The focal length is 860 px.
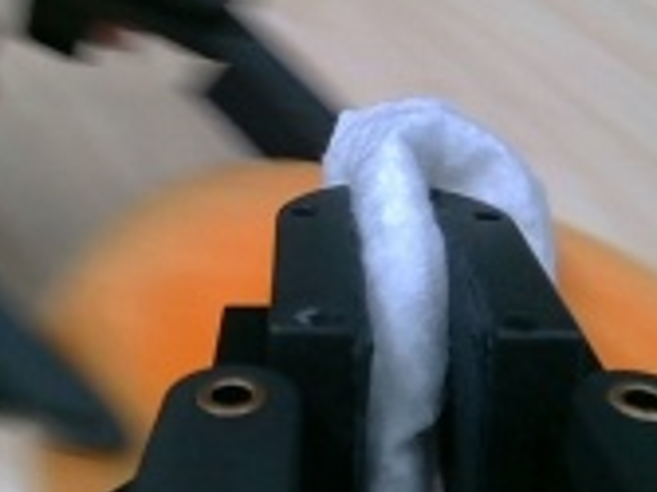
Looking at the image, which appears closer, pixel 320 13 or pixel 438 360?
pixel 438 360

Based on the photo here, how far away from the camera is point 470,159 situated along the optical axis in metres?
0.118

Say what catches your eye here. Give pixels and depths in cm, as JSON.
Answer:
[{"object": "folded white wipe", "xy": [415, 171], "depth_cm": 10.2}]

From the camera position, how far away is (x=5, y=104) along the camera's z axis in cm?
30.5

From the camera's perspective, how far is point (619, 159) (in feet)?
0.929

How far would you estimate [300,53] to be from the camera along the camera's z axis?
0.318 m

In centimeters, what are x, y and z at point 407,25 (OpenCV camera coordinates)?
(3.0, -8.5, 32.6)

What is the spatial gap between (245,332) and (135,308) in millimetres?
37

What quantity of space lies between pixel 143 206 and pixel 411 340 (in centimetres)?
20.3

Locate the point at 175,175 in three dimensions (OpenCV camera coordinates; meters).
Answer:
(-0.051, -0.024, 0.284)

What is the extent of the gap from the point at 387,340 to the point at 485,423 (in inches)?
0.62

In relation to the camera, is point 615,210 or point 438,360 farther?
point 615,210

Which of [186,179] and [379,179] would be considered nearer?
[379,179]

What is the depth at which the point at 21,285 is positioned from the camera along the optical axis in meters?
0.258

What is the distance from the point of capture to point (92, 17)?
0.174m

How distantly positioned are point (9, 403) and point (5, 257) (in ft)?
0.513

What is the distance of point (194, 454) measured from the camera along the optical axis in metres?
0.062

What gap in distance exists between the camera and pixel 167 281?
0.119 meters
